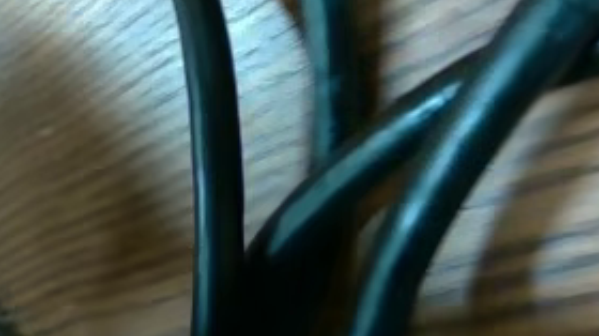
spatial distance the spot at (31, 189) to the spot at (172, 146) (metres) ... 0.04
the spot at (452, 129) depth from viewpoint (metres) ... 0.06
closer: the spot at (313, 257) or the spot at (172, 146) ... spot at (313, 257)
the spot at (31, 189) distance from lens (metres) ... 0.13
deeper of the spot at (150, 204) and the spot at (593, 35) ... spot at (150, 204)
